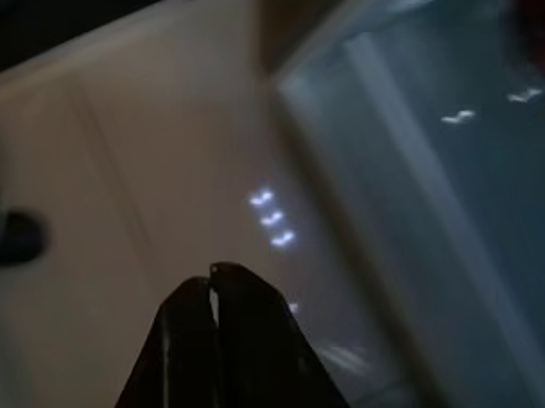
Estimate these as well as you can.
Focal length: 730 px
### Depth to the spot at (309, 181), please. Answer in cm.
87.9 cm

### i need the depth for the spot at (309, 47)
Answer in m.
0.655 m

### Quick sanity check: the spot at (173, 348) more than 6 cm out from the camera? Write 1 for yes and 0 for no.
1

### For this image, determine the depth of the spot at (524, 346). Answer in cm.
63.2 cm

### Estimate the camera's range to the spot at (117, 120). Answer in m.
0.855 m

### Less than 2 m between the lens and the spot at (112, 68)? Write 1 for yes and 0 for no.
1

